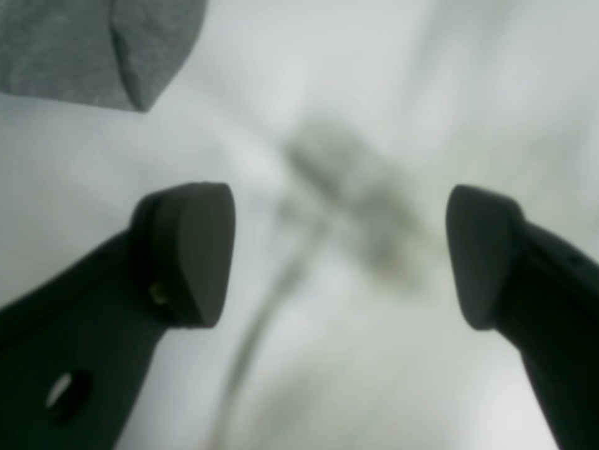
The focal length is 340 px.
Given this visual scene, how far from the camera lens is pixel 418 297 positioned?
0.592ft

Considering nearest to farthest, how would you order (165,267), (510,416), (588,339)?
(588,339) → (165,267) → (510,416)

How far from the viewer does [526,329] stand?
0.067m

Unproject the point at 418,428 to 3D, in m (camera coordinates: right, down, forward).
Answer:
(0.063, 0.108, 0.175)

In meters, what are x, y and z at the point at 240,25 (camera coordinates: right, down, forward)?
(-0.035, -0.122, 0.215)

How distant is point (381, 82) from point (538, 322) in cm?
16.7

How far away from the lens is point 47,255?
0.717ft

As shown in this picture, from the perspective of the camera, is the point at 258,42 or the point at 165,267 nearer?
the point at 165,267

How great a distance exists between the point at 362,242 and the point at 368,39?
4.68 inches

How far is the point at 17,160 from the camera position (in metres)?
0.229

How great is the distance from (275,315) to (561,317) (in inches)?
6.13

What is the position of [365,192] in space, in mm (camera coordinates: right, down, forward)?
(38, -19, 192)

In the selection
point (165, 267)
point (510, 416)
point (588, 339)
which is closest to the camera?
point (588, 339)

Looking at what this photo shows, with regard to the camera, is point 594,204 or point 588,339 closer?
point 588,339

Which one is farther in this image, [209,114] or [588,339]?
[209,114]

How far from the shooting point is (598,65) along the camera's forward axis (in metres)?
0.167

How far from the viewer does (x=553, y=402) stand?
61 millimetres

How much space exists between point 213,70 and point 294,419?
0.688 feet

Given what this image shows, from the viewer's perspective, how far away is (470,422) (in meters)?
0.169

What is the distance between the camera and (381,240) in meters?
0.187

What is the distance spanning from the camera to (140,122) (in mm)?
221

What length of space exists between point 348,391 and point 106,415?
0.144 m

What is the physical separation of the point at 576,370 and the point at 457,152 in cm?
15.0
